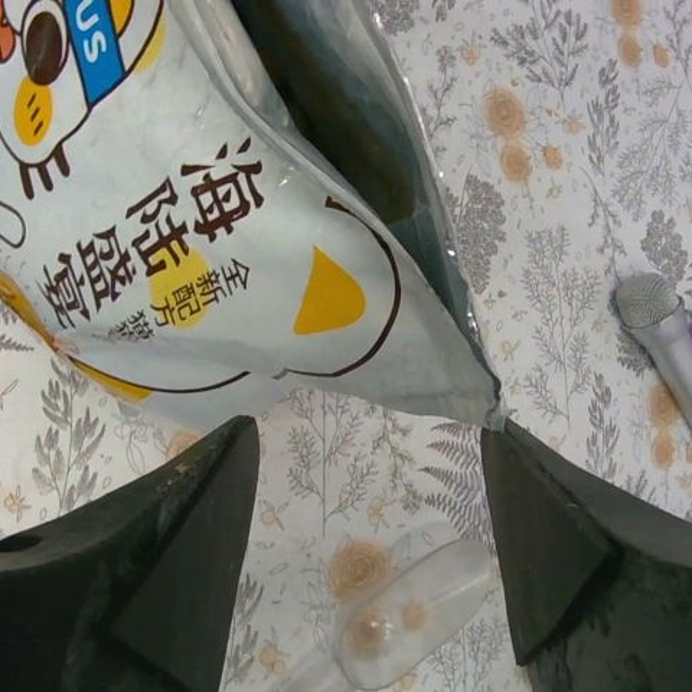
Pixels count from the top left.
> Along the camera's depth axis, is the pet food bag at pixel column 108, row 166 closer or farther than the silver microphone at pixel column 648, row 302?
closer
> Which horizontal direction does the silver microphone take toward the pet food bag at pixel column 108, row 166 in this image, right or left?
left
> The pet food bag at pixel column 108, row 166 remains still. In the picture, must the silver microphone travel down or up to get to it?
up
